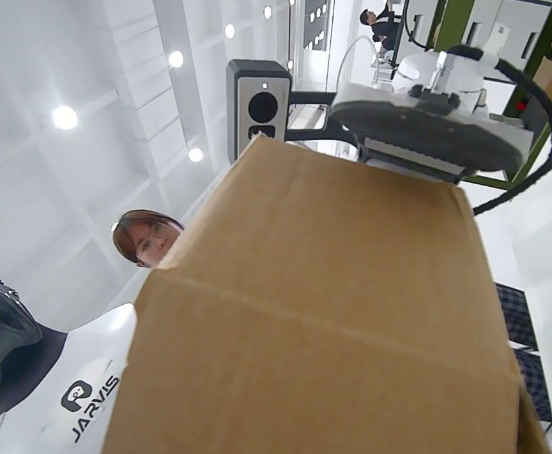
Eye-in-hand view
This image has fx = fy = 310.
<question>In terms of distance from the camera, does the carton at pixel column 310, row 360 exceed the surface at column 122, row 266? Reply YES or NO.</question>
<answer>NO</answer>
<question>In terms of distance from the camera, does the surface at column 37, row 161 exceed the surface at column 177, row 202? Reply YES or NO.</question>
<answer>NO</answer>
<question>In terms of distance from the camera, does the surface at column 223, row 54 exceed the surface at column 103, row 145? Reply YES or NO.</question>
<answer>YES</answer>
